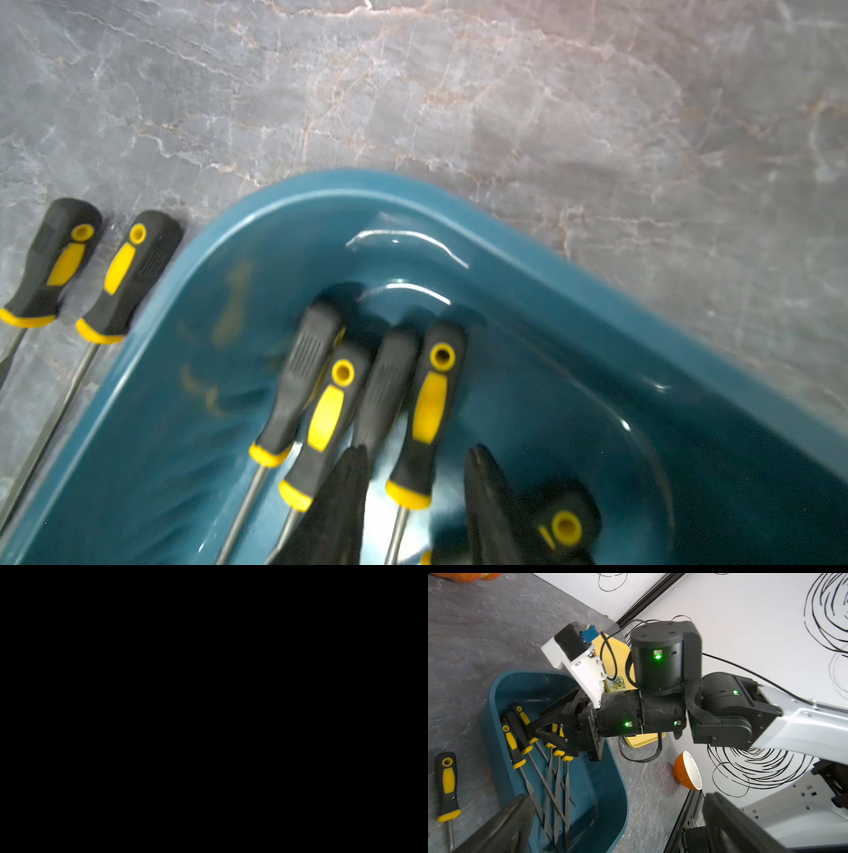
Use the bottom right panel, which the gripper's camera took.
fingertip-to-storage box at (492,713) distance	6.7 in
